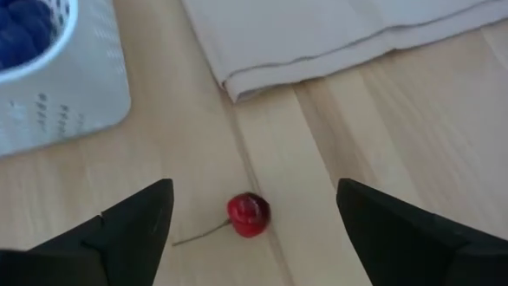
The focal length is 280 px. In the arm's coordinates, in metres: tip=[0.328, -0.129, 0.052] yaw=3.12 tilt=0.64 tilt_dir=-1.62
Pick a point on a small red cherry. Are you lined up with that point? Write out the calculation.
Small red cherry: pixel (249, 213)
Where the gripper would land if lowered vertically: (250, 203)
Error right in the image ≈ -0.001 m
Error up in the image ≈ -0.005 m
Image right, in the arm's axes = (cos(yaw), sin(yaw)) = (cos(3.12), sin(3.12)) = (-1.000, 0.022)
Image up, in the arm's axes = (-sin(yaw), cos(yaw)) = (-0.022, -1.000)
Move = error right × image right + error up × image up = -0.001 × (-1.000, 0.022) + (-0.005) × (-0.022, -1.000) = (0.001, 0.005) m
Goal = tip + move = (0.328, -0.129) + (0.001, 0.005) = (0.329, -0.124) m
Length of the move = √(0.001² + 0.005²) = 0.005 m
Lined up (within 0.02 m)? 0.005 < 0.02, so yes
